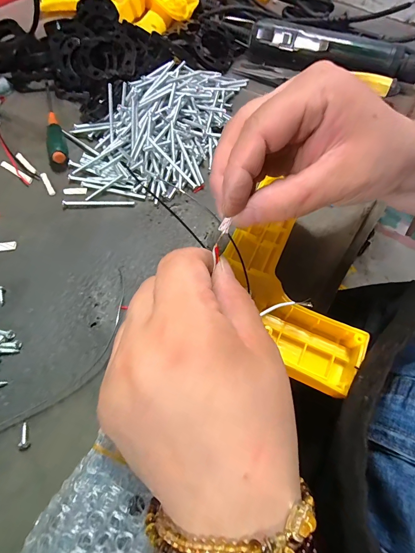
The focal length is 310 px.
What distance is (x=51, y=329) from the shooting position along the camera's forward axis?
21.6 cm

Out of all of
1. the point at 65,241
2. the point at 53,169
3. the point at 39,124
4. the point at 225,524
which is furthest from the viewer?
the point at 39,124

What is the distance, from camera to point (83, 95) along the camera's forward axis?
0.340 meters

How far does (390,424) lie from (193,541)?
101 mm

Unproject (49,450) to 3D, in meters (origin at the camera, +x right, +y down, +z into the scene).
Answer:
(-0.091, 0.101, 0.180)

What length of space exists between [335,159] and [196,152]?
0.566ft

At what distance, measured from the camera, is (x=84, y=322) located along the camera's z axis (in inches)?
8.56

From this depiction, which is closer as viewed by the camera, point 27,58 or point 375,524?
point 375,524

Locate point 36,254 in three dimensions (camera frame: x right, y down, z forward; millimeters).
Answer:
(-134, -17, 243)

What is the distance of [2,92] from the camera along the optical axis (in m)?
0.348

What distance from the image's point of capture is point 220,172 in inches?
6.48

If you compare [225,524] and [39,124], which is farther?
[39,124]

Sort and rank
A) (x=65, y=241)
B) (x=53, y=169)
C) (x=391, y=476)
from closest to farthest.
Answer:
(x=391, y=476) → (x=65, y=241) → (x=53, y=169)

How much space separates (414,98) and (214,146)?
28.5 cm

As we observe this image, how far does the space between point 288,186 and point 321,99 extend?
4.1 cm

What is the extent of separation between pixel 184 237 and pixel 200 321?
0.142m

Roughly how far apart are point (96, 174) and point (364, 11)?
0.562 meters

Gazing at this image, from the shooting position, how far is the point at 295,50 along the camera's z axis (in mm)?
373

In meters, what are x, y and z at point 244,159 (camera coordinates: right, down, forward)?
(0.018, -0.056, 0.146)

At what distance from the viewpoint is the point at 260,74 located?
38.0 centimetres

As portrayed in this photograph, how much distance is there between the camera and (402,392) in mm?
150

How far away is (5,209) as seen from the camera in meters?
0.264
